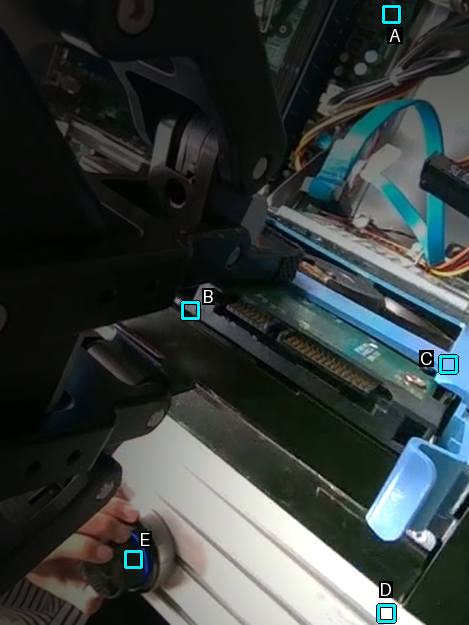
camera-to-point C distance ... 145 millimeters
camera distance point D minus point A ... 62 millimeters
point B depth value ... 131 millimeters
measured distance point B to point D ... 350 millimeters
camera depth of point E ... 450 millimeters
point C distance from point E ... 386 millimeters
